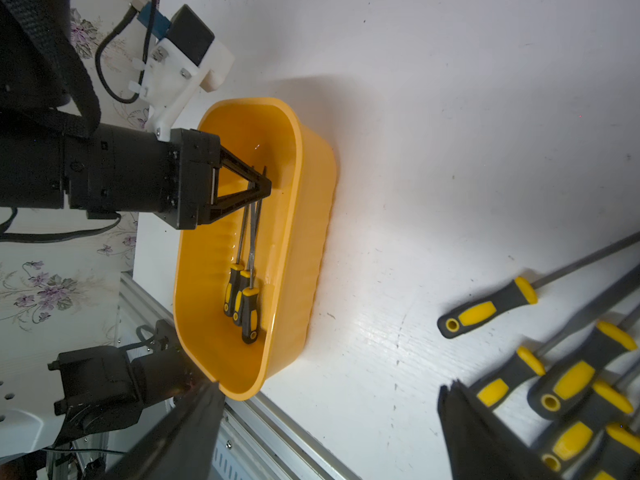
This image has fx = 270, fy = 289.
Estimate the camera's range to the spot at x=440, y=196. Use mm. The spot at x=440, y=196 sits about 204mm away.
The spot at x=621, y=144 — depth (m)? About 0.147m from the camera.
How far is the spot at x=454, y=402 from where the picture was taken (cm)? About 8.1cm from the camera.
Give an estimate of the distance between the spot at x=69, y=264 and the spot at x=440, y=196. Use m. Somewhere around 0.664m.
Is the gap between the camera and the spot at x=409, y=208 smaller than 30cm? yes
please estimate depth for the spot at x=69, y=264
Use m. I'd say 0.534m.
